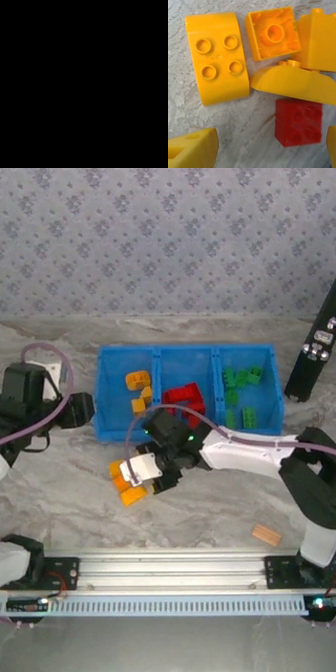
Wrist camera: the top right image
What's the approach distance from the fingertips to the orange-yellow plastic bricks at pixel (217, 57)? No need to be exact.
3 cm
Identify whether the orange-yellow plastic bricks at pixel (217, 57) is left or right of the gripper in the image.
Left
